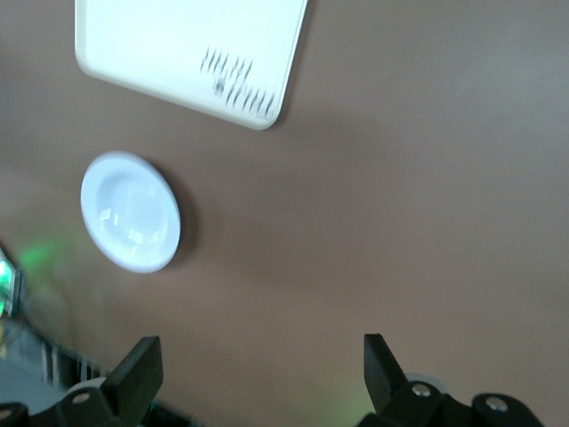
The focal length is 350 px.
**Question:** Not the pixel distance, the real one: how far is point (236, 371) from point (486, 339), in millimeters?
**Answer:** around 474 millimeters

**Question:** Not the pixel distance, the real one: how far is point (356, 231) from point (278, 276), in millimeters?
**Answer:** around 164 millimeters

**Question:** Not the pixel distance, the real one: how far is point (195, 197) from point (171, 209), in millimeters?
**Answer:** around 46 millimeters

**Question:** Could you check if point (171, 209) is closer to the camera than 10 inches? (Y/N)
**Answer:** N

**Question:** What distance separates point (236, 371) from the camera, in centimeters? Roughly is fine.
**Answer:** around 71 centimeters

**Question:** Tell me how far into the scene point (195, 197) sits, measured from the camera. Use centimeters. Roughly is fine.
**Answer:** around 61 centimeters

